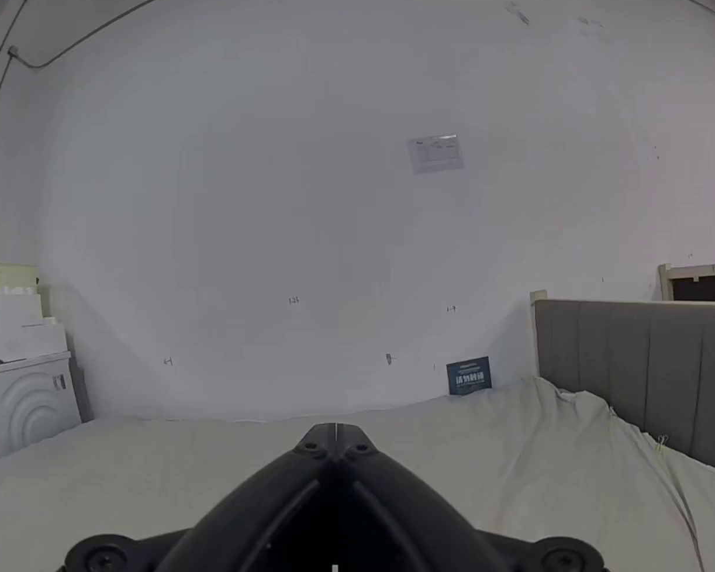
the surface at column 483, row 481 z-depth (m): 0.57
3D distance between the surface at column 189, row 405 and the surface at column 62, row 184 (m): 1.52
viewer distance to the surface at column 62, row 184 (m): 1.39
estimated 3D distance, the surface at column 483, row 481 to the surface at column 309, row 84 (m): 1.59
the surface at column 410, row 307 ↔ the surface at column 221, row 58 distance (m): 1.56
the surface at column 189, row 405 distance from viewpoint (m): 1.30
